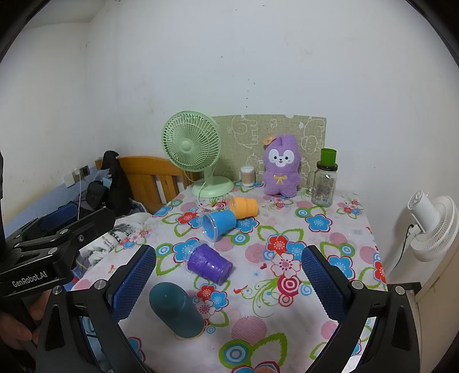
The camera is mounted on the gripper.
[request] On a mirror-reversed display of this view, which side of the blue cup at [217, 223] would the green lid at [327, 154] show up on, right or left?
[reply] Left.
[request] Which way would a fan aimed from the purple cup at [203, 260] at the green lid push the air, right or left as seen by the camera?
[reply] Right.
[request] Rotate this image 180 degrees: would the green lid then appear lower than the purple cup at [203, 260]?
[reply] Yes.
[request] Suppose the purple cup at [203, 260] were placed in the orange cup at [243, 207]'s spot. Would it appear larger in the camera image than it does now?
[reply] No.
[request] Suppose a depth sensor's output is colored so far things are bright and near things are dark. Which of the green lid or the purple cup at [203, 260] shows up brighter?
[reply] The green lid.
